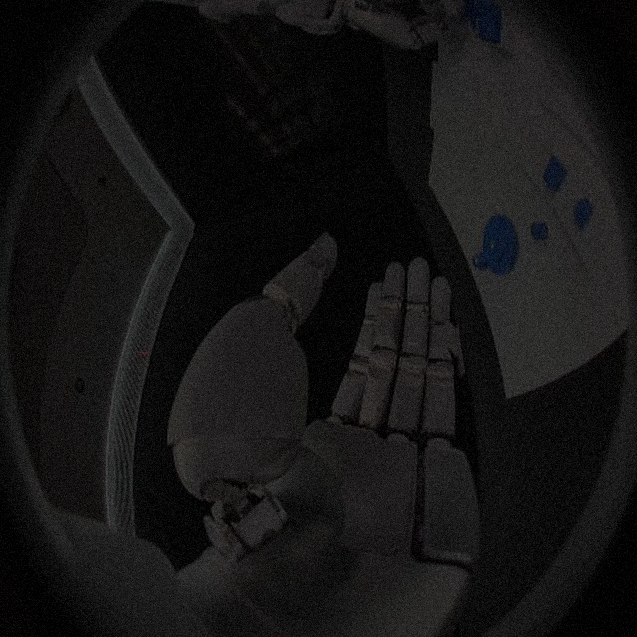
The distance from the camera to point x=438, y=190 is 25.8 centimeters.
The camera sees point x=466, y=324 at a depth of 23.5 centimeters.
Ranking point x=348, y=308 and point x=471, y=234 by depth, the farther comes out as point x=348, y=308.
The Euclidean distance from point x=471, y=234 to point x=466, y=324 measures 11.4 centimeters.
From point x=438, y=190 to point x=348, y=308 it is 50.1 centimeters.
